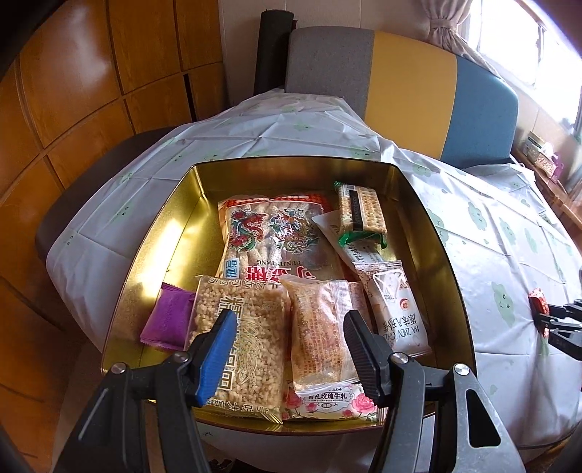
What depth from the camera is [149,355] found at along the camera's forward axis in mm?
165

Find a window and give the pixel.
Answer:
(523, 32)

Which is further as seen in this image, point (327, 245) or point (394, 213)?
point (394, 213)

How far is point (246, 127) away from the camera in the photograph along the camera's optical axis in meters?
0.456

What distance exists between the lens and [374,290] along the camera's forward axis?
0.160 meters

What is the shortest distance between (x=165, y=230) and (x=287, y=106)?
0.578m

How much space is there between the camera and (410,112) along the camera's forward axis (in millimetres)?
695

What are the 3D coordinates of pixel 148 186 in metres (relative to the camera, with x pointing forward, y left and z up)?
(0.342, 0.261, 0.126)

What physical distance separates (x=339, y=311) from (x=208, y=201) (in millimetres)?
238

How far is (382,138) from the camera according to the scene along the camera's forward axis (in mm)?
432

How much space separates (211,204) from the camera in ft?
0.955

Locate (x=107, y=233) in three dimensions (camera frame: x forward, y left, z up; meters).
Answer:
(0.273, 0.293, 0.034)

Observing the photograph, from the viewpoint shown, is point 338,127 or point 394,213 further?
point 338,127

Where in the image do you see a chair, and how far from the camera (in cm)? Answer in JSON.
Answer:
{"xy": [407, 91], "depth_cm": 64.1}

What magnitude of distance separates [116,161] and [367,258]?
2.258 feet

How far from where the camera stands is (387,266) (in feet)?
0.588

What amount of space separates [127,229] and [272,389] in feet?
0.993

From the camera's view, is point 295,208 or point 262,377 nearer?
point 262,377

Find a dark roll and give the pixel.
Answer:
[272, 47]

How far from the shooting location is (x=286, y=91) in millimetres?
826

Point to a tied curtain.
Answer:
[444,25]
